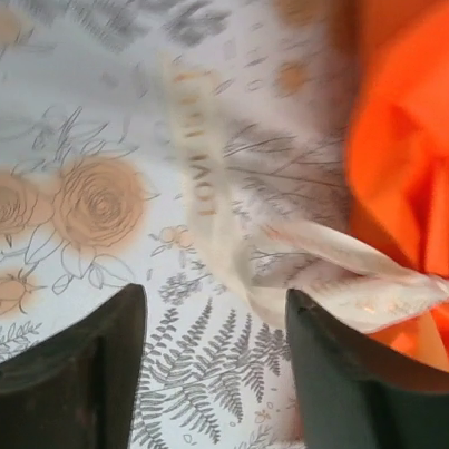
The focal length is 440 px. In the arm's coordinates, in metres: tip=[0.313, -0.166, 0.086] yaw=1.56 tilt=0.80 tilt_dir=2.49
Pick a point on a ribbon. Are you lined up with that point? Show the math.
Ribbon: pixel (367, 299)
Spot straight below the gripper: (135, 246)
Offset right in the picture ≈ 0.114 m
Offset up in the picture ≈ -0.037 m
Picture right, in the arm's axes = (cos(yaw), sin(yaw)) = (cos(1.56), sin(1.56)) = (0.011, 1.000)
Picture up, in the arm's axes = (-sin(yaw), cos(yaw)) = (-1.000, 0.011)
Move = offset right · picture right + offset up · picture up = 0.114 · (0.011, 1.000) + (-0.037) · (-1.000, 0.011) = (0.038, 0.114) m
New position = tip + move = (0.313, -0.166) + (0.038, 0.114) = (0.351, -0.052) m
Distance to move = √(0.038² + 0.114²) = 0.120 m
Lined up (within 0.02 m)? 0.120 ≥ 0.02, so no
